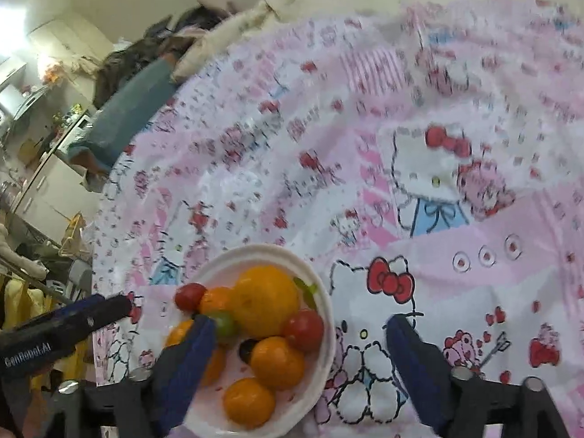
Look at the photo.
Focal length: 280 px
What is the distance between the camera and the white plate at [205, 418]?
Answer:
20.9 centimetres.
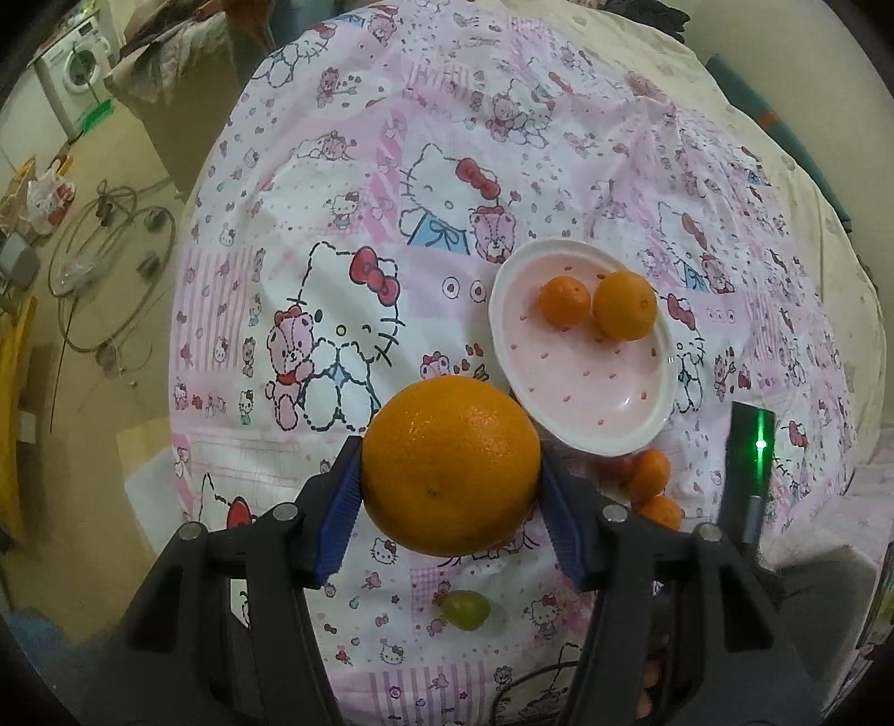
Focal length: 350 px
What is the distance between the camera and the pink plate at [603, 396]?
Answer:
28.0 centimetres.
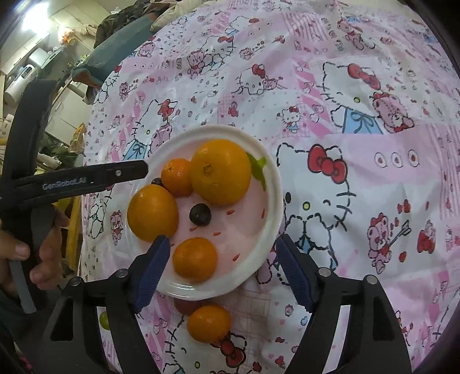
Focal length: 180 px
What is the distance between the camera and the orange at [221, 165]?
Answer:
14.9 centimetres.
